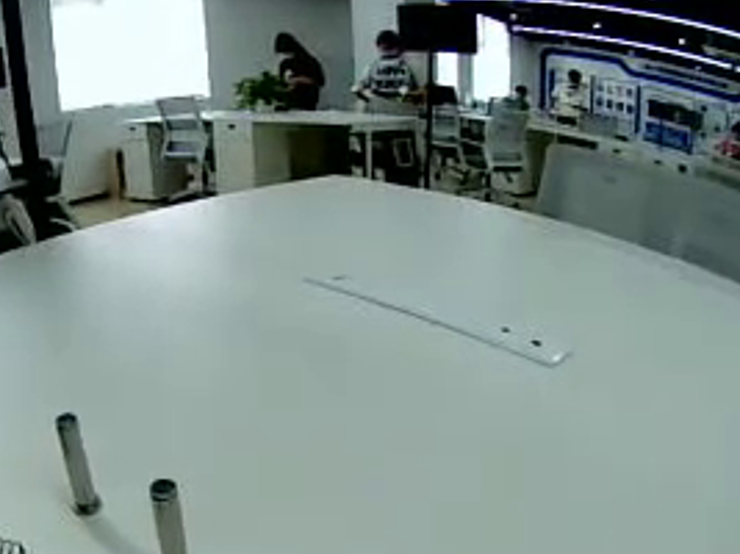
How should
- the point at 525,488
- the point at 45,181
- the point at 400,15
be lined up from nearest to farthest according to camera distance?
the point at 525,488
the point at 45,181
the point at 400,15

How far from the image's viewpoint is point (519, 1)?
677.7 cm

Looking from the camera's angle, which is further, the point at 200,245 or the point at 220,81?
the point at 220,81

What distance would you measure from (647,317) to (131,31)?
5.289 metres

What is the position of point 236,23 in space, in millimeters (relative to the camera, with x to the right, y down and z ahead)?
(-1177, -2686, 5575)

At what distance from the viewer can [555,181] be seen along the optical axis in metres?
1.114

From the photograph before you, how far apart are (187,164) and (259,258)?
4225 millimetres

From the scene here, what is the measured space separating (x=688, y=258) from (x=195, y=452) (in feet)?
3.044

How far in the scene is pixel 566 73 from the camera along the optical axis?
698.9cm

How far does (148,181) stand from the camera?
4662 millimetres

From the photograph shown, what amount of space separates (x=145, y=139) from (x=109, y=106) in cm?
64.0

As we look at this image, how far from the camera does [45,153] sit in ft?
7.704

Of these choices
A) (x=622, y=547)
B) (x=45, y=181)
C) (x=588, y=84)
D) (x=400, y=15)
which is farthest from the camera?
(x=588, y=84)

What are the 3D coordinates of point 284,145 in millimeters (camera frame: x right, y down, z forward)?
(-573, -963, 4142)

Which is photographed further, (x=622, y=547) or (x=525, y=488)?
(x=525, y=488)

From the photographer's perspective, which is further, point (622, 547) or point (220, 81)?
point (220, 81)

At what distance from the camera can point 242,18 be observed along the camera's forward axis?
5612 millimetres

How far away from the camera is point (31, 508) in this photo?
264 mm

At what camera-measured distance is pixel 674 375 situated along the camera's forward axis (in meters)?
0.497

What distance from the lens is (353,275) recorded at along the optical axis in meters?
0.660

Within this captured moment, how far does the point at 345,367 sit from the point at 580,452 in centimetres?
19.0

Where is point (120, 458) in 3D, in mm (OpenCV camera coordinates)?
(-150, 107, 317)

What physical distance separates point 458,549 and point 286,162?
408.2 centimetres
